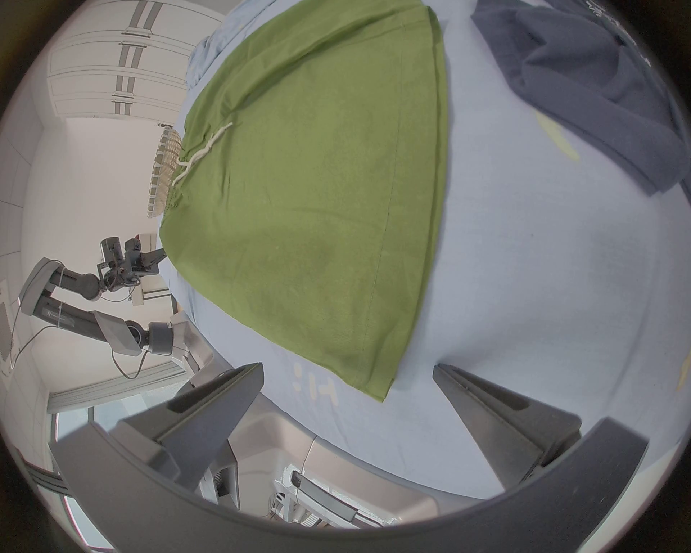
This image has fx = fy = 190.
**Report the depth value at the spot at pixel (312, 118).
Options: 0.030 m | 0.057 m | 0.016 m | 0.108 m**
0.108 m

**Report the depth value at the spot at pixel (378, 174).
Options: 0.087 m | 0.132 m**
0.087 m

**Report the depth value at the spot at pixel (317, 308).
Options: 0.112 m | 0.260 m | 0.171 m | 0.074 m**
0.112 m

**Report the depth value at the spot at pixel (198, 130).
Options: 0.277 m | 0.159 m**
0.277 m

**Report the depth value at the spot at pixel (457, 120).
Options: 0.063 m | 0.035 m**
0.063 m

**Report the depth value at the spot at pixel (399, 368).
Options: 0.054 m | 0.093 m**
0.093 m

